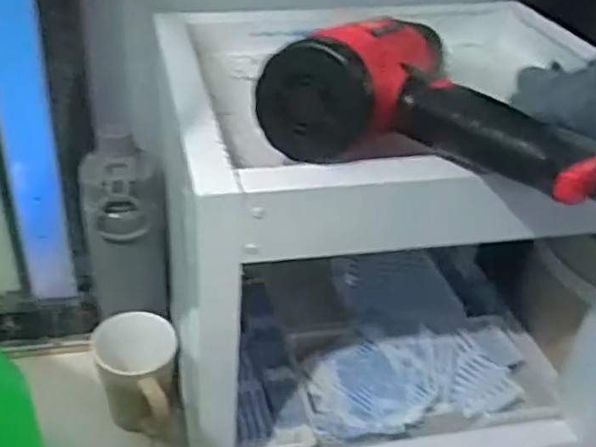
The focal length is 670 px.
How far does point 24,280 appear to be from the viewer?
68.5cm

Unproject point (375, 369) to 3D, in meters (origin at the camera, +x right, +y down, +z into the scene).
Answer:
(0.069, 0.134, 0.619)

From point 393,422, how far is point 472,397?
0.267ft

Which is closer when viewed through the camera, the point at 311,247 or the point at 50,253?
the point at 311,247

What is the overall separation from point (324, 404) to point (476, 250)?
290 mm

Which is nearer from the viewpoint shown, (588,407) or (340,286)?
(588,407)

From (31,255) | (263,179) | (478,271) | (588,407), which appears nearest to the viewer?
(263,179)

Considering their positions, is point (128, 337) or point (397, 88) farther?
point (128, 337)

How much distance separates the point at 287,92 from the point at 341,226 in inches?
3.32

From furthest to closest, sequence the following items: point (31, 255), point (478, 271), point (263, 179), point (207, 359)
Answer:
1. point (478, 271)
2. point (31, 255)
3. point (207, 359)
4. point (263, 179)

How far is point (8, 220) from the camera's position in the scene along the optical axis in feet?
2.118

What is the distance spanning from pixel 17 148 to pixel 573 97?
462 millimetres

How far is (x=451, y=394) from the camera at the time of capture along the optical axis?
61.4cm

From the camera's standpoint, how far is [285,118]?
398 mm

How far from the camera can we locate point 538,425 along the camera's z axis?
628 mm

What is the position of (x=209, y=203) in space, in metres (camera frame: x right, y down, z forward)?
(-0.050, -0.011, 0.368)

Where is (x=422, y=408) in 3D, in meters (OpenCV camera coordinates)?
(0.105, 0.160, 0.585)

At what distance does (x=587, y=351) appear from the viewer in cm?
58.1

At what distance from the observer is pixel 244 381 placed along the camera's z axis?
62.8cm

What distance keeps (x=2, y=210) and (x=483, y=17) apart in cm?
50.5

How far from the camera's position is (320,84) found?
1.274 ft

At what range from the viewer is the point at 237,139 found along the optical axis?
486 millimetres

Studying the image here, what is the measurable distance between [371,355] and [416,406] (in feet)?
0.225
